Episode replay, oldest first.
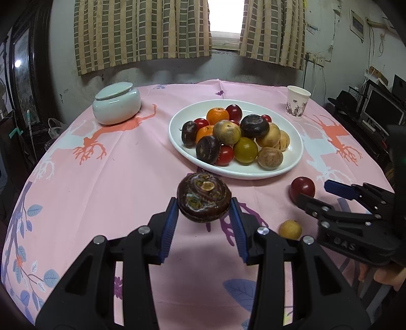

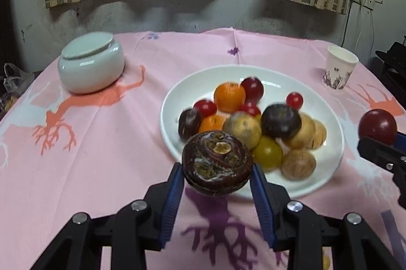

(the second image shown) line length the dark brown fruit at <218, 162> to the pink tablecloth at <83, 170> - 19.5 cm
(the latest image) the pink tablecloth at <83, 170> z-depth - 20.5 cm
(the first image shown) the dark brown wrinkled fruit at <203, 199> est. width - 3.9 cm
